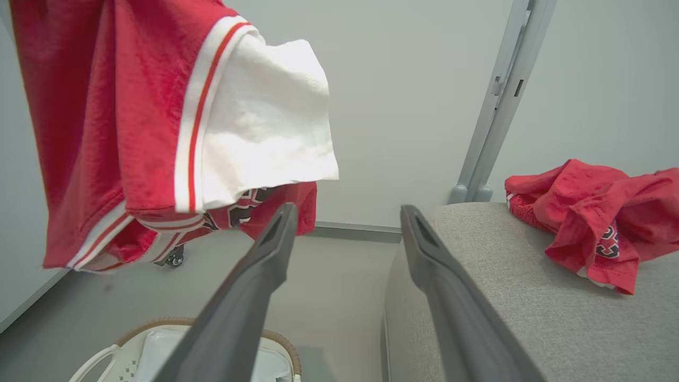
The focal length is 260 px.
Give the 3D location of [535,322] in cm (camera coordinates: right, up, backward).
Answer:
(18.0, -12.1, -23.2)

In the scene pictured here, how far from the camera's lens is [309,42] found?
0.53 meters

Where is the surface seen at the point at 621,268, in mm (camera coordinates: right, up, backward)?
(273, -76, -238)

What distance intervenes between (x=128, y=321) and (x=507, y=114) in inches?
38.46

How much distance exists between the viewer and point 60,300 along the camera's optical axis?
0.59m

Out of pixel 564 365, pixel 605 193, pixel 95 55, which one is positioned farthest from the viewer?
pixel 605 193

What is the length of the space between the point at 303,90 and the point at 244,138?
0.06 meters

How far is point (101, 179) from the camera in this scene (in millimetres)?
175

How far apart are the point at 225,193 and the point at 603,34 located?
74.9 centimetres

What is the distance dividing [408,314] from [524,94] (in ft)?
1.76

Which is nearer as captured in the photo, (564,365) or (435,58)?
(564,365)

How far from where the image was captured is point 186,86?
171 mm

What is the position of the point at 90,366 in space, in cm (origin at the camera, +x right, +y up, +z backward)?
(-34.7, -24.7, -34.0)

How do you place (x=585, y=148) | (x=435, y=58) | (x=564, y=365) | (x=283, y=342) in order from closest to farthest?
(x=564, y=365) → (x=283, y=342) → (x=435, y=58) → (x=585, y=148)

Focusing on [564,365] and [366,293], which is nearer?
[564,365]

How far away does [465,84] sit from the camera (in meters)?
0.56

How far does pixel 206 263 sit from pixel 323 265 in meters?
0.33

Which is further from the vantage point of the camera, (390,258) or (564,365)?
(390,258)

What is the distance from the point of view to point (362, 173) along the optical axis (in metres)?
0.69

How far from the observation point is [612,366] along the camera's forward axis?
0.623 feet

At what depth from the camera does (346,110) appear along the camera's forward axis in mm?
605

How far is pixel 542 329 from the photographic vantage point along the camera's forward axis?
0.740 ft

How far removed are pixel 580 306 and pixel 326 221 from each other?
599mm
